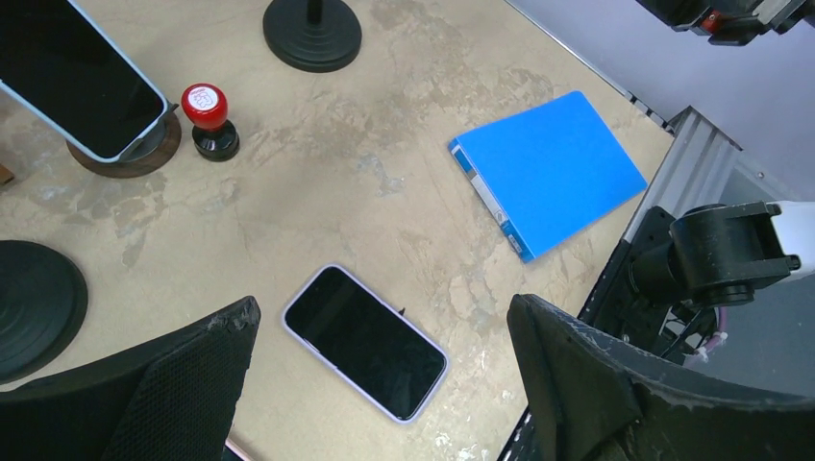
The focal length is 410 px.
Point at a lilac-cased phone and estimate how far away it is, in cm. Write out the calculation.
Location: (365, 341)
Endpoints: (304, 287), (431, 396)
Span in the image = √((431 − 304)² + (396 − 287)²) = 167 px
True span ≈ 15.1 cm
Depth = focal length × true span ÷ span in the image = 410 × 15.1 ÷ 167 = 37.1 cm
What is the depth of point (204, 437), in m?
0.108
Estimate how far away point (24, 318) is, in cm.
30.9
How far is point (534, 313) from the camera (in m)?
0.135
